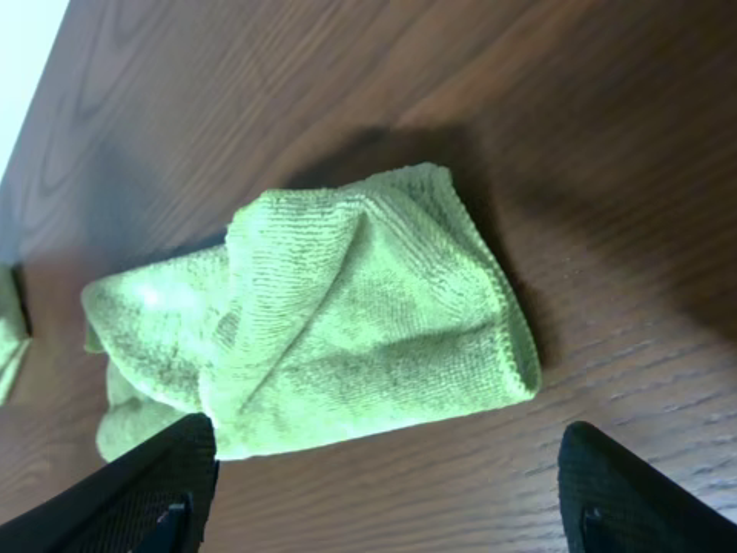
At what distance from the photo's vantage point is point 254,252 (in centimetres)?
18.5

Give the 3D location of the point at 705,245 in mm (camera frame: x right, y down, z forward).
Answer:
(83, -8, 119)

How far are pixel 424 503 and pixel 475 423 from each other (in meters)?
0.040

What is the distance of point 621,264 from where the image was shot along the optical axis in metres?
0.132

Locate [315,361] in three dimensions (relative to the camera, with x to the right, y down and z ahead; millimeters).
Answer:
(-21, 34, 202)

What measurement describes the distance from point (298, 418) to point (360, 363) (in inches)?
1.53

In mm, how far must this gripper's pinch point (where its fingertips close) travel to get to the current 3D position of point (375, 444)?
105

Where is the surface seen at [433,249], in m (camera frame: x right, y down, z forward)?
(0.020, -0.008, 0.152)

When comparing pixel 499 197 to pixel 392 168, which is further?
pixel 392 168

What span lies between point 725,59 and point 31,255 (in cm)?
59.4

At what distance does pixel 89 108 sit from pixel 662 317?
1.427ft

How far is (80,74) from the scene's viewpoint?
1.371 ft

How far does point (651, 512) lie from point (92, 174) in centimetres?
43.9

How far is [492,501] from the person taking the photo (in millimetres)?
160

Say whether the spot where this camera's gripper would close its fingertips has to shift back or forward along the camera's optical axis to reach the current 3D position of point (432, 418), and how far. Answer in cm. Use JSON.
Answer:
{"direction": "forward", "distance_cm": 6.7}

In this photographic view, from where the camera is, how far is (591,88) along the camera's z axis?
0.449 feet

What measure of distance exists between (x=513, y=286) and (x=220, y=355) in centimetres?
13.9

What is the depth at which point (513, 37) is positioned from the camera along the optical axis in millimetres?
153

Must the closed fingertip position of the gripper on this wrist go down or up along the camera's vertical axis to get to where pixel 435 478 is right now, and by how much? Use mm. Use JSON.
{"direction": "down", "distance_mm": 37}

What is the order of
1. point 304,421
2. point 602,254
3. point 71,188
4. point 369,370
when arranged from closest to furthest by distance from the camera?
point 602,254 → point 369,370 → point 304,421 → point 71,188

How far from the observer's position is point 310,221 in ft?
0.547

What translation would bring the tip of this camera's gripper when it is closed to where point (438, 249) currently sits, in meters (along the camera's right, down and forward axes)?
(0.018, -0.043, 0.057)

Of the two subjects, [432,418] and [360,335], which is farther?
[360,335]

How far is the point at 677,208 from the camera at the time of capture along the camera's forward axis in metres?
0.123

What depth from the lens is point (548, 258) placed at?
146 mm

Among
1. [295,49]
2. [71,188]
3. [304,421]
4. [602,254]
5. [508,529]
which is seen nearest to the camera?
[602,254]

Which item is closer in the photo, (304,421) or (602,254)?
(602,254)
